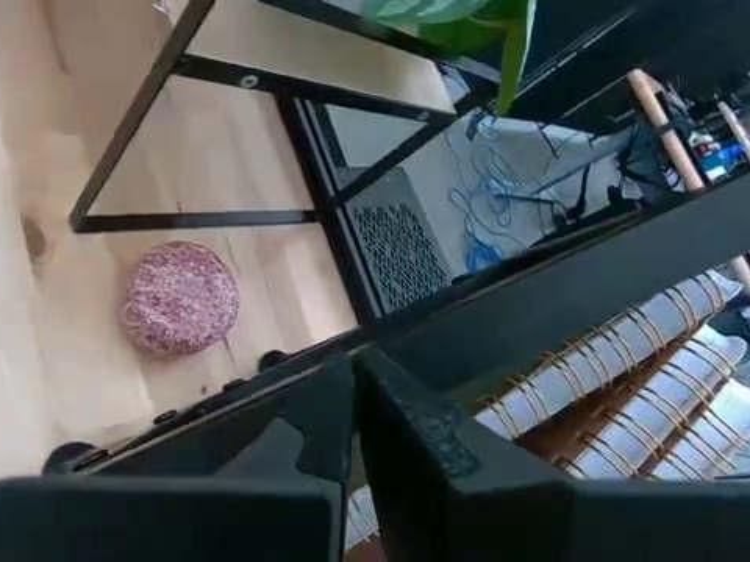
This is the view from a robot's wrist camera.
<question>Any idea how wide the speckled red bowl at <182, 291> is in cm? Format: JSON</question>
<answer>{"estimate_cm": 6.2}</answer>
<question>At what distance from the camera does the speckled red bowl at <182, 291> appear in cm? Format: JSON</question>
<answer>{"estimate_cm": 27.3}</answer>
